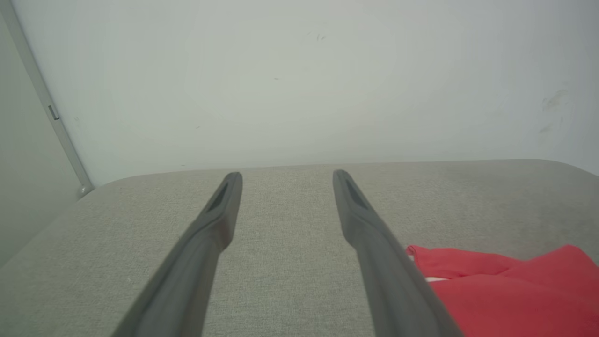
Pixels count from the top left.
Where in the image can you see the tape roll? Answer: No tape roll visible
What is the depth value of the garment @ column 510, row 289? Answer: 193 mm
